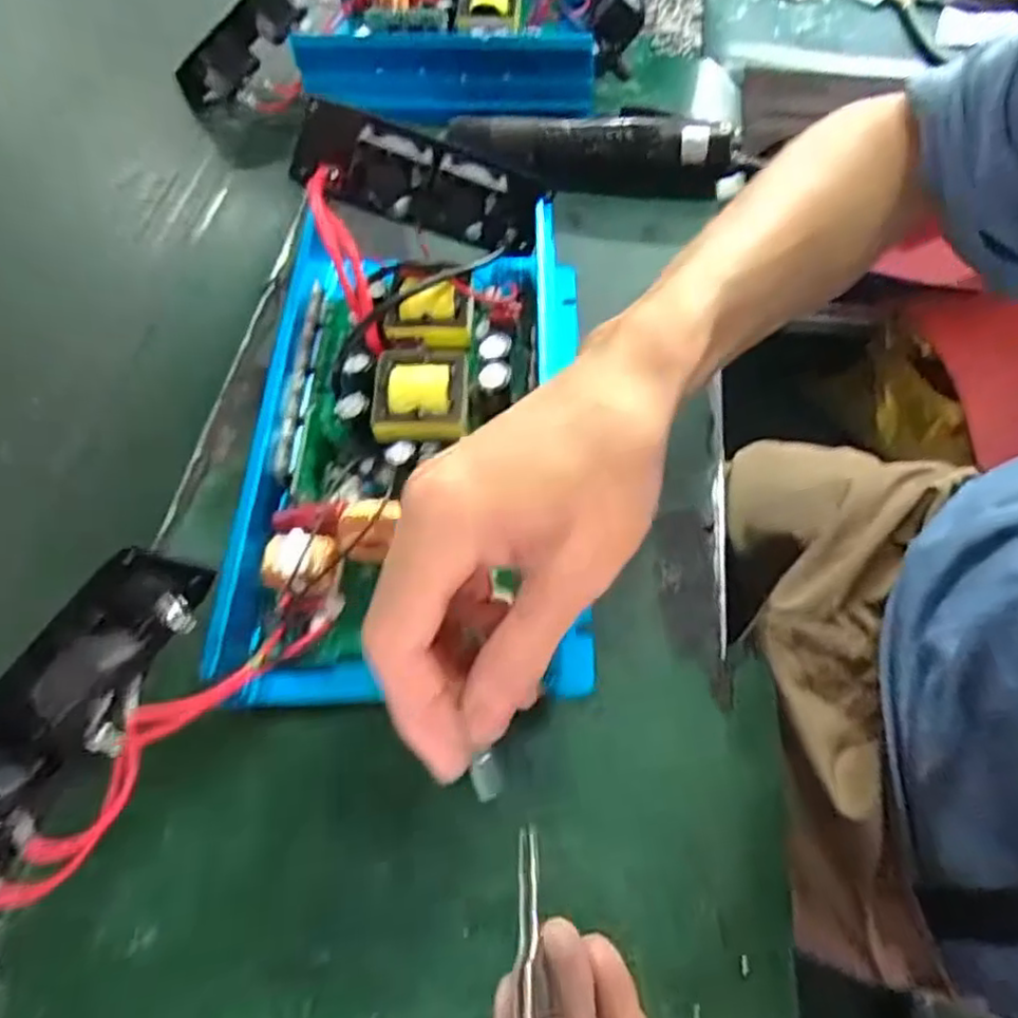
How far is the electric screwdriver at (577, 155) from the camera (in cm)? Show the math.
Opposite edges: (447, 140), (742, 155)
True size across the line of sight ≈ 21.0 cm
Size in the image = √((742 - 447)² + (155 - 140)²) = 295 px
Focal length ≈ 700 px
Distance from the camera = focal length · true size / size in the image = 700 · 21.0 / 295 = 49.8 cm
